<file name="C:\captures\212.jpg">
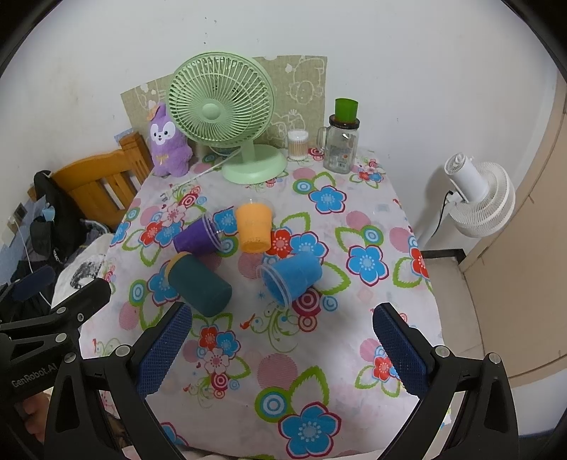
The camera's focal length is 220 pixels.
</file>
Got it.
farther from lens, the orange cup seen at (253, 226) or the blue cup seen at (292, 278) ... orange cup
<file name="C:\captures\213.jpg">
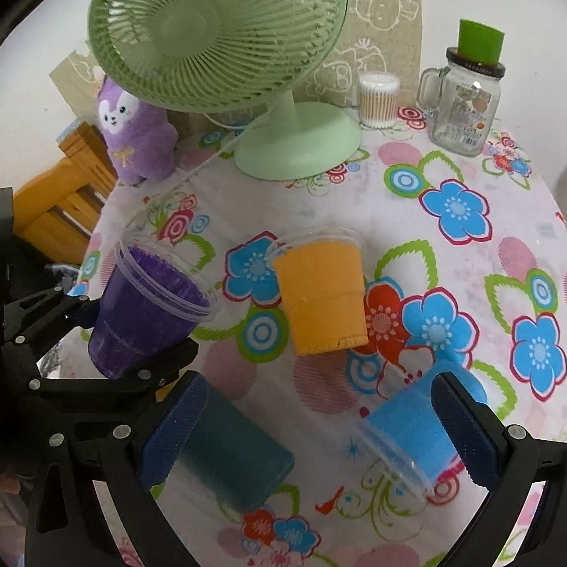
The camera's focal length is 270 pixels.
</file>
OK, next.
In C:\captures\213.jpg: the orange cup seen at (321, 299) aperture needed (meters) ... 0.059
